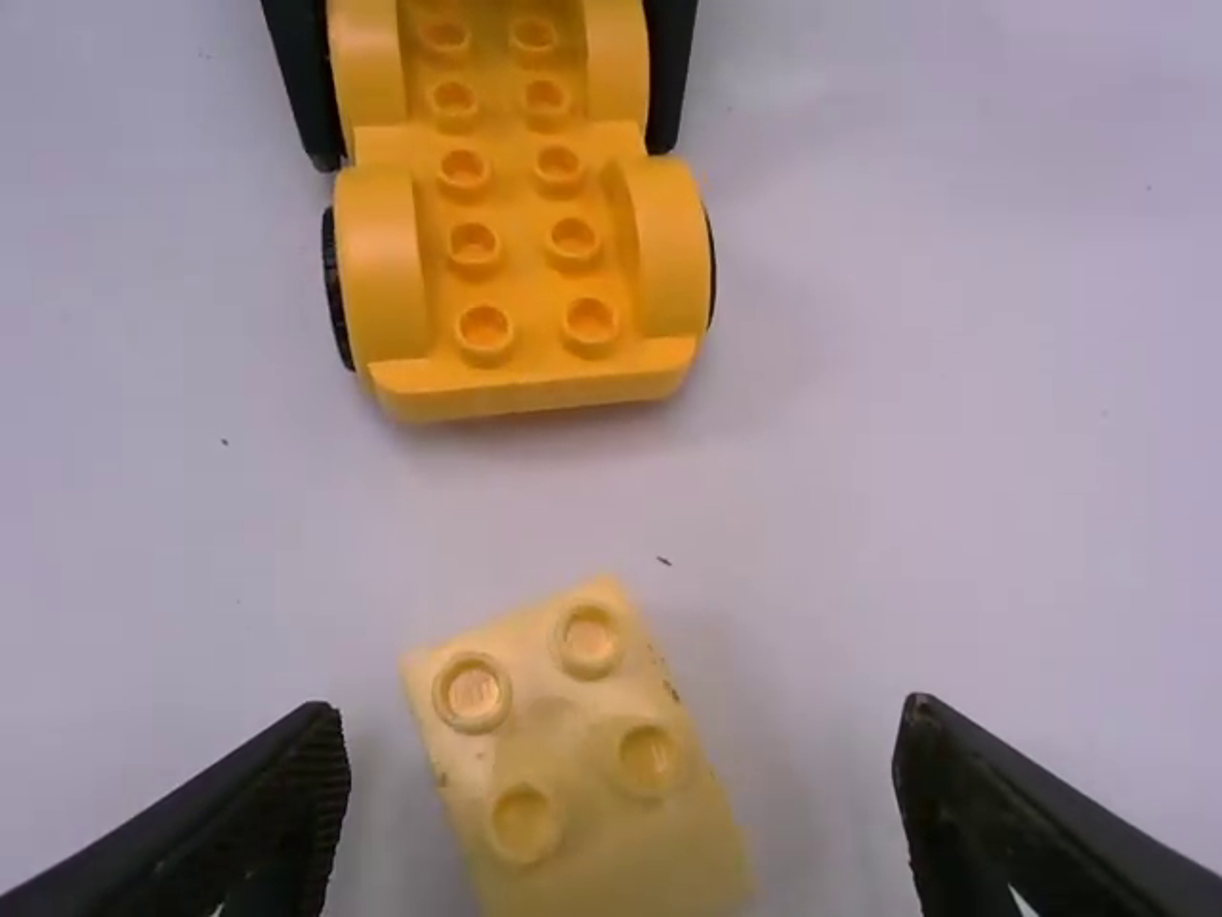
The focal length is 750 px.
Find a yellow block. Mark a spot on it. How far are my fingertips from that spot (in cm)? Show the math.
Where the fingertips would meet: pixel (618, 742), depth ≈ 9.5 cm
Yellow block: pixel (524, 256), depth ≈ 12.2 cm
Forward = object depth - fingertip depth = 12.2 - 9.5 = 2.7 cm
Right of the fingertips ≈ -1.5 cm
Down from the fingertips ≈ -6.9 cm
Straight-line distance = √(forward² + right² + down²) = √(2.7² + (-1.5)² + (-6.9)²) = 7.6 cm
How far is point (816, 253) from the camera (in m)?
0.157
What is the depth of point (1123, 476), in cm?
14.1
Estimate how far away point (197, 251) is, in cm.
14.3
